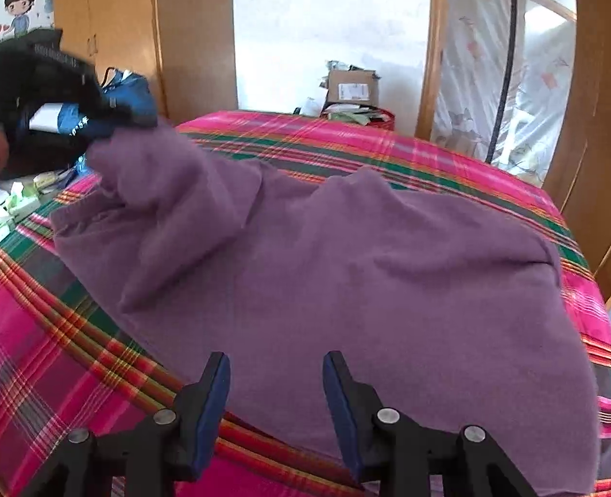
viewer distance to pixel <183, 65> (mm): 1163
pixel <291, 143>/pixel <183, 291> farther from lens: pixel <291, 143>
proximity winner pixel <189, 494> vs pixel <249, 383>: pixel <189, 494>
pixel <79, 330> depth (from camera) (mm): 187
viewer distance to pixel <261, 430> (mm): 148
